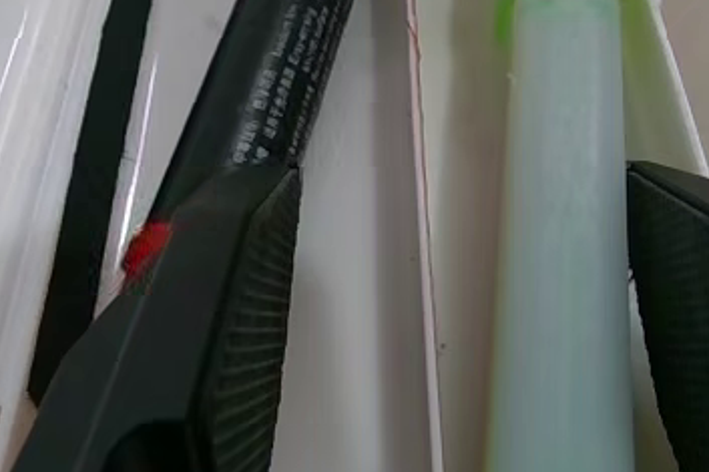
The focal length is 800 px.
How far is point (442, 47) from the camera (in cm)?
13.1
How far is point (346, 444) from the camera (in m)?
0.094
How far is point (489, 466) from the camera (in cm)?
8.3
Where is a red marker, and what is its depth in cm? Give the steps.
Pixel: (296, 7)
Endpoints: (235, 5), (338, 46)
Span in the image = sqrt((338 - 235)^2 + (46 - 5)^2) = 111 px
Actual span ≈ 1.7 cm
Depth = focal length * actual span / span in the image = 800 * 1.7 / 111 = 12.3 cm
